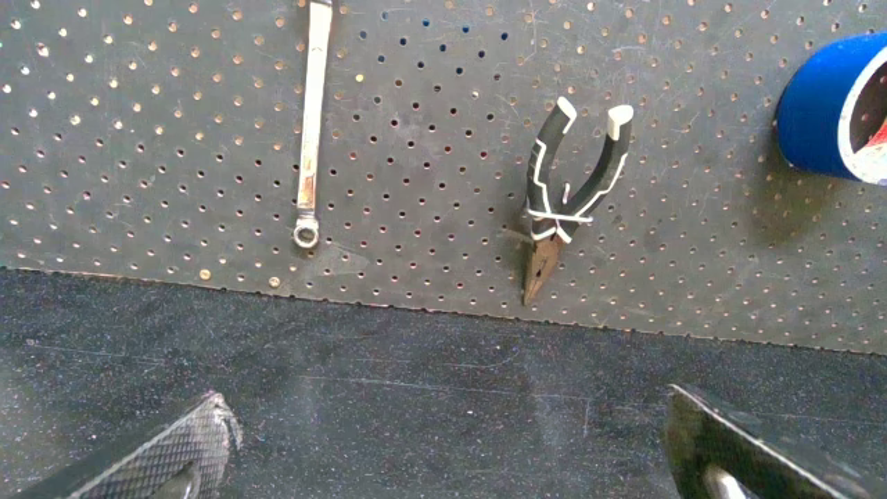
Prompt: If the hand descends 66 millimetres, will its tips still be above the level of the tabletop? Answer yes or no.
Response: Yes

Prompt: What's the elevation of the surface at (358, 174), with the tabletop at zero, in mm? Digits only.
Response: 109

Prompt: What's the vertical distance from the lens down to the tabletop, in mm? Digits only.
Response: 242

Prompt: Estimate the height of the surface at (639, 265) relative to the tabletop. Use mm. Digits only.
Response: 70

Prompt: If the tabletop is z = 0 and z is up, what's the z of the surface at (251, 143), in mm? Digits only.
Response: 121

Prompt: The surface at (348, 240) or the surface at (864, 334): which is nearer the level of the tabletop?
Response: surface at (864, 334)

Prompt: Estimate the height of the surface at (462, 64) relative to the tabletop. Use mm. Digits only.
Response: 196

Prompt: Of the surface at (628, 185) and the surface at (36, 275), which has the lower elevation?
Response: surface at (36, 275)

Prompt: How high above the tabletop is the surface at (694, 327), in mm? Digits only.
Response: 20

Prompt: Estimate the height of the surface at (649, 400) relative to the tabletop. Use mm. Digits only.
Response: 0

